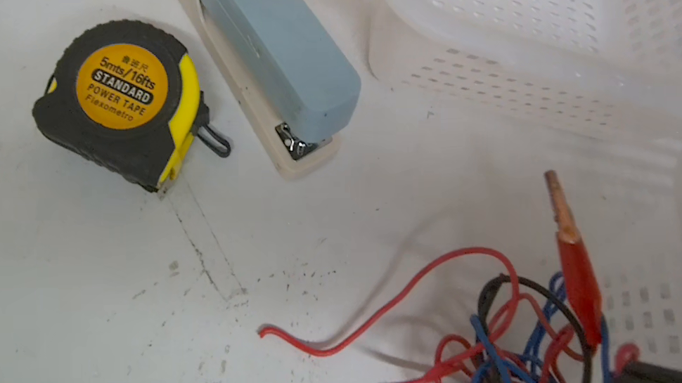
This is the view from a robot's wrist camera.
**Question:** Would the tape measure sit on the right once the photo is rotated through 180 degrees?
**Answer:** yes

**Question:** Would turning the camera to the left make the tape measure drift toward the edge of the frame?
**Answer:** no

